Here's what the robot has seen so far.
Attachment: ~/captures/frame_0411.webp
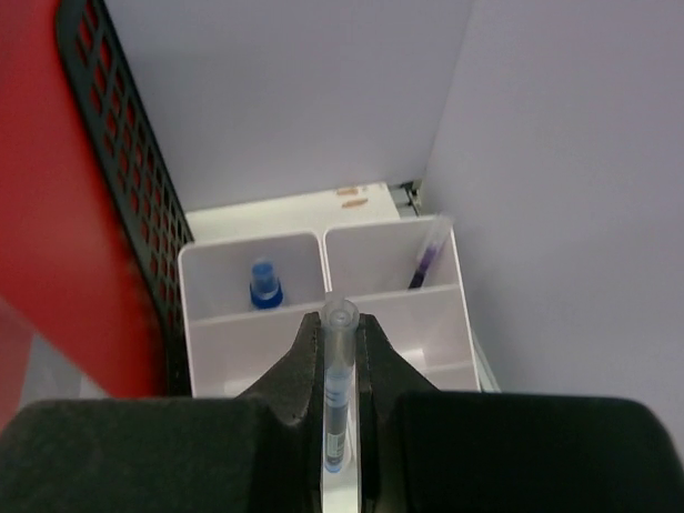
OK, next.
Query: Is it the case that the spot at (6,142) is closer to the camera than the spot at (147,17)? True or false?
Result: true
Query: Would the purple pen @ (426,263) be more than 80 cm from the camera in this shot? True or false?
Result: false
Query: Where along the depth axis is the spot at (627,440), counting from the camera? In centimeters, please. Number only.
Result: 3.1
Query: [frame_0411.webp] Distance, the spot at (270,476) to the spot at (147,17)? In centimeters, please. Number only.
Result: 36.1
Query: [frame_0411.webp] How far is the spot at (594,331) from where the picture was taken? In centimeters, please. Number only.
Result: 29.9
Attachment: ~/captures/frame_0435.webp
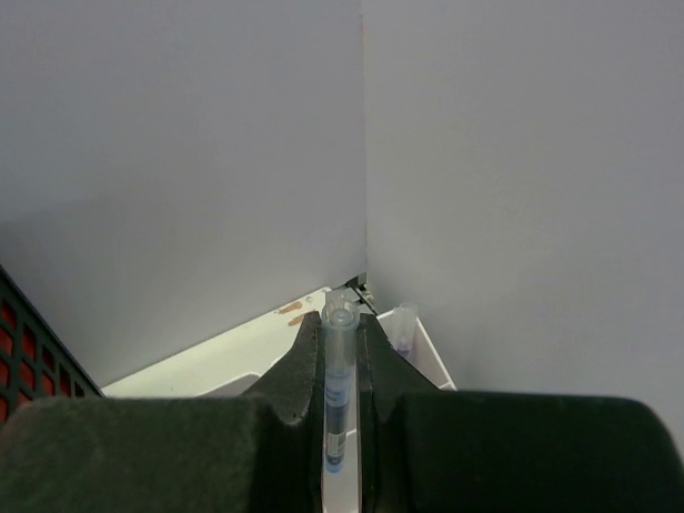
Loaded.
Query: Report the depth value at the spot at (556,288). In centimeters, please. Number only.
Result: 26.1
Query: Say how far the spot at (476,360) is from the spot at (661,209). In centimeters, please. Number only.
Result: 20.9
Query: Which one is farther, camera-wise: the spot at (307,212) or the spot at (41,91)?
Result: spot at (307,212)
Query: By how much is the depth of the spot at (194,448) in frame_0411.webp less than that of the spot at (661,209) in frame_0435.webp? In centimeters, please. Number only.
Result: 15.9
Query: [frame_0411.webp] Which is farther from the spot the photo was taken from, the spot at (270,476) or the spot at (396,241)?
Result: spot at (396,241)
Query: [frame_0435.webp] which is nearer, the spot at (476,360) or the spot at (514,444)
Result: spot at (514,444)
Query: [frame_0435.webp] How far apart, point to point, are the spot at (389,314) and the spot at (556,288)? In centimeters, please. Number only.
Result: 10.2
